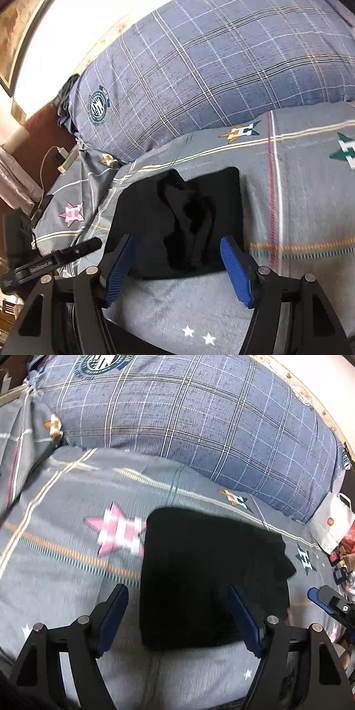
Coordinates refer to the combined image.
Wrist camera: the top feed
- the point at [214, 56] behind the point at [170, 220] (depth): 15.7 centimetres
- camera range gap the point at [210, 168] over the point at [173, 236]: 13.4 centimetres
- sensor-to-pants @ [181, 218] distance: 18.8 centimetres
